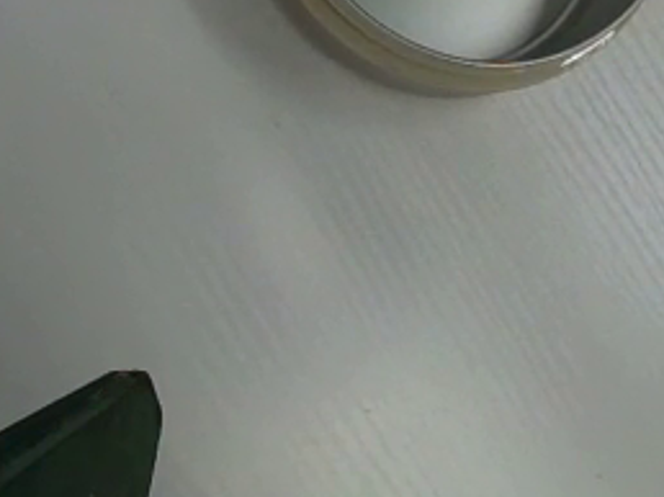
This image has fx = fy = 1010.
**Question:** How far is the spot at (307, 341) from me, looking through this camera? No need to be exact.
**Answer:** 0.30m.

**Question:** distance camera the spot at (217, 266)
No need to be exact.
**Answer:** 0.30m.

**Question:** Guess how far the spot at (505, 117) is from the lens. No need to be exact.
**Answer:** 0.31m.

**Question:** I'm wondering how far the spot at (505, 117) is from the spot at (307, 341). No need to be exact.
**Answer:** 0.09m.

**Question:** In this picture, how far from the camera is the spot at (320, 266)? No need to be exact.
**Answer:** 0.30m.

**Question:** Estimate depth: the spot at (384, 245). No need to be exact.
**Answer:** 0.31m.

